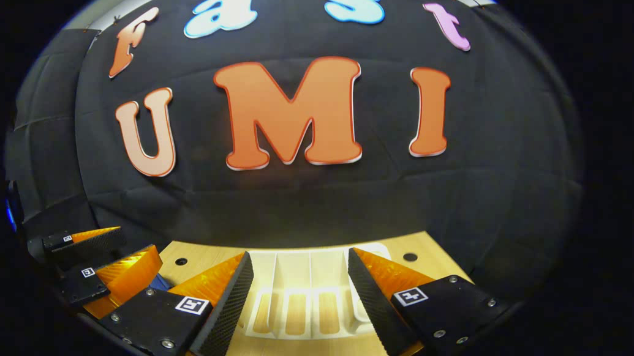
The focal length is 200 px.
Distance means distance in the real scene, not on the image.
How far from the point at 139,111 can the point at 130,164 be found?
0.196m

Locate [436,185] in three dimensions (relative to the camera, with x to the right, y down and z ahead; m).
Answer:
(0.354, 0.021, 0.520)

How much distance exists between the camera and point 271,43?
1.127 feet

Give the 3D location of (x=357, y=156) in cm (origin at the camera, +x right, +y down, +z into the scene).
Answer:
(9.2, -5.6, 44.9)

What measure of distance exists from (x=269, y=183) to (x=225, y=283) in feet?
1.274

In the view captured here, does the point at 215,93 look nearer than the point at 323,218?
Yes

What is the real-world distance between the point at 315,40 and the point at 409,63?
0.228m

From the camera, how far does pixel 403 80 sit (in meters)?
0.392

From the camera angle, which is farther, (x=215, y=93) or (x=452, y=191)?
(x=452, y=191)

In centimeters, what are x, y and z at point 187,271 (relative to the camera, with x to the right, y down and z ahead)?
(-42.4, 36.3, 50.4)

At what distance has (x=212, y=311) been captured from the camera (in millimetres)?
63

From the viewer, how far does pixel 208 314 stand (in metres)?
0.060

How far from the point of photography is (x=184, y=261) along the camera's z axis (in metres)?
0.550

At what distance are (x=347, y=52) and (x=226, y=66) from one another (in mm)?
267

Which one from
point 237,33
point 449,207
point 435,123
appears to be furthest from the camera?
point 449,207

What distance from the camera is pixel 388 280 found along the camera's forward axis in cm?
9.7

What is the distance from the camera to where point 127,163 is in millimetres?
417

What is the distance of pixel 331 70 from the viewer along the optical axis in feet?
1.200

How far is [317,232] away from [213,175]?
339 millimetres

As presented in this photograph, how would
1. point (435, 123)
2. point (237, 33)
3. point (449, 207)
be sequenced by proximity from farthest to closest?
point (449, 207) → point (435, 123) → point (237, 33)

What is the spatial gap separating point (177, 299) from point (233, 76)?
1.440 feet

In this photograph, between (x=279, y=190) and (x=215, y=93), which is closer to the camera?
(x=215, y=93)

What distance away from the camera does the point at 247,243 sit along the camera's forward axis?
0.579 m
